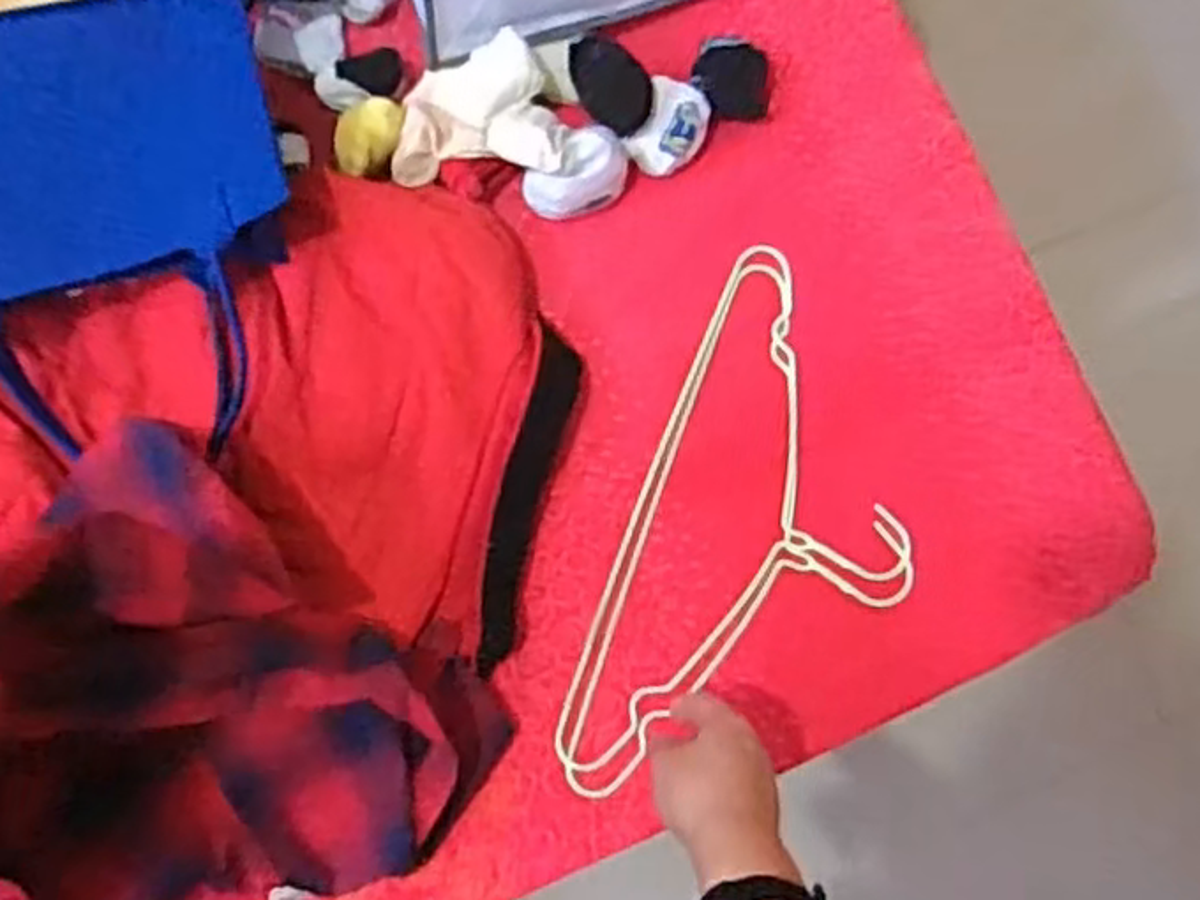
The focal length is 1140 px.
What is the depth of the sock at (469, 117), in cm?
88.1
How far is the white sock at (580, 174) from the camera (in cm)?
90.0
